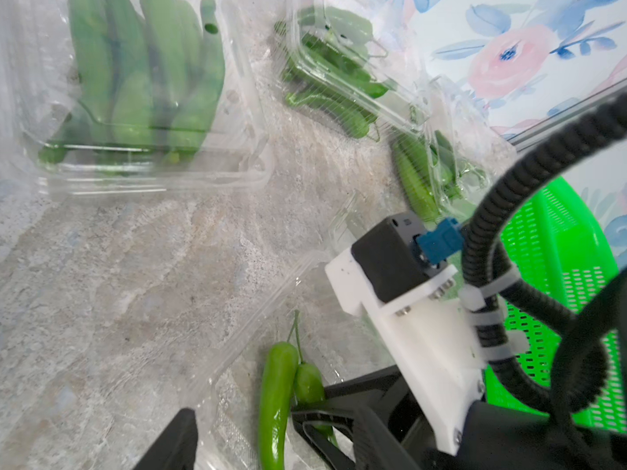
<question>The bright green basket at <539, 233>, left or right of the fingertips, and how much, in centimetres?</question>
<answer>30.0cm to the right</answer>
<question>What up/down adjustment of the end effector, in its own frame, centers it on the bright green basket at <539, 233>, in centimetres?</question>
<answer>4.7cm down</answer>
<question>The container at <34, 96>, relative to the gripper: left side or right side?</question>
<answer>Left</answer>
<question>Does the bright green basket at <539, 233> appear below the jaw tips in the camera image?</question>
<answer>No</answer>
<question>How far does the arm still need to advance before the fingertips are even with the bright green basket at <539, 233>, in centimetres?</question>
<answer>24.5cm</answer>
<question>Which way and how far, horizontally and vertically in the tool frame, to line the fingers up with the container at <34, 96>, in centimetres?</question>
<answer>14.5cm to the left, 8.6cm up</answer>
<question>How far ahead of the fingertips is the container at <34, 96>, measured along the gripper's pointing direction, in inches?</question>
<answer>5.3in</answer>
